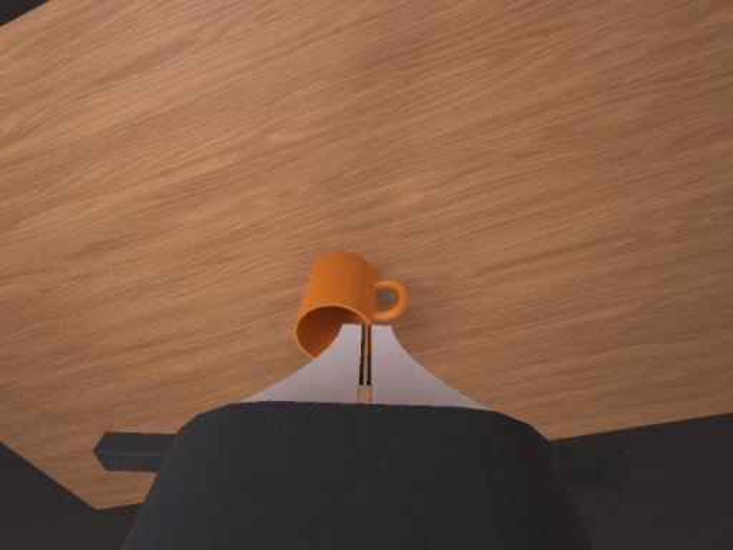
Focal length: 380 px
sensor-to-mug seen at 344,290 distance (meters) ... 0.371
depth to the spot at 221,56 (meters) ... 0.332
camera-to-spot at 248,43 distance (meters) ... 0.326
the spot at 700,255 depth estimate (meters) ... 0.417
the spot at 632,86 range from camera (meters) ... 0.331
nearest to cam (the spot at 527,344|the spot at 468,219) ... spot at 468,219
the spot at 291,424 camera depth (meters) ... 0.074
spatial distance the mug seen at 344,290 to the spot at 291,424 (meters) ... 0.297
